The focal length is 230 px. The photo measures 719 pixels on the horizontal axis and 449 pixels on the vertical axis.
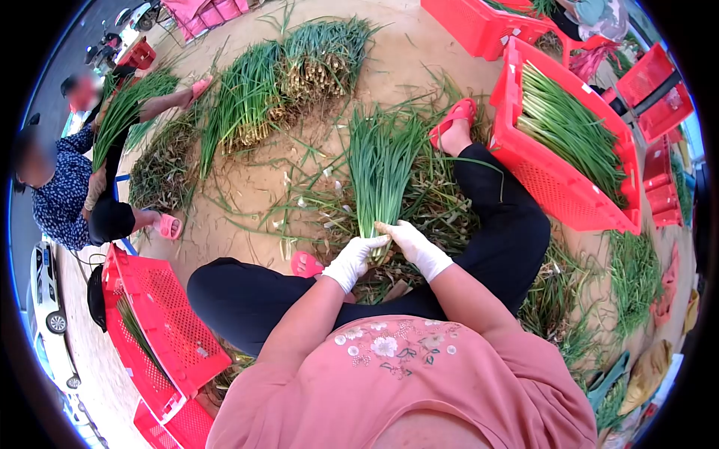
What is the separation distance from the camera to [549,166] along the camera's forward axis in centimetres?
40.2

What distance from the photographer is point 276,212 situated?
28.17 inches

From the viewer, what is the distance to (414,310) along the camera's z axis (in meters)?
0.400

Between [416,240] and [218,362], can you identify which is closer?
[416,240]

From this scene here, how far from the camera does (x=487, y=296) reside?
0.318 m

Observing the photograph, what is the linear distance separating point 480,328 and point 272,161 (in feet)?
2.496

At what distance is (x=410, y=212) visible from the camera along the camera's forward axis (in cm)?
64.2

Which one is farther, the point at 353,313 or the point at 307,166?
the point at 307,166

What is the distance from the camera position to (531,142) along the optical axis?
0.371m

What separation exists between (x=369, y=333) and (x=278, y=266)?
50.8cm

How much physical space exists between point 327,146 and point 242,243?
0.440m

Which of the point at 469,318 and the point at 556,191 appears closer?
the point at 469,318

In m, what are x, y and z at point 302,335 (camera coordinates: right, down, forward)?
(-0.090, 0.176, 0.321)

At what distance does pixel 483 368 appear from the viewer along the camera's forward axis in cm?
17.3

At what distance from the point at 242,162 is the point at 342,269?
600 millimetres

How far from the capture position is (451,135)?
2.081ft

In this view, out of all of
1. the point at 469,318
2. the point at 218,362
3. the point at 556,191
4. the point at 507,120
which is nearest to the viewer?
the point at 469,318

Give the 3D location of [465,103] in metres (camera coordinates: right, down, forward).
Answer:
(0.340, -0.385, 0.616)

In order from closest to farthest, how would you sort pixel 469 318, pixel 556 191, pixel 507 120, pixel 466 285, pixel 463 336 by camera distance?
1. pixel 463 336
2. pixel 469 318
3. pixel 466 285
4. pixel 507 120
5. pixel 556 191

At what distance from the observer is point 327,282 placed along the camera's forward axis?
0.401m

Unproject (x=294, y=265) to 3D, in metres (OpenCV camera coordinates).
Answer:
(-0.201, 0.132, 0.678)

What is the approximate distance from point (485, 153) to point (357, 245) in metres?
0.406

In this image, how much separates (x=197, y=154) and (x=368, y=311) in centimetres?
93.5
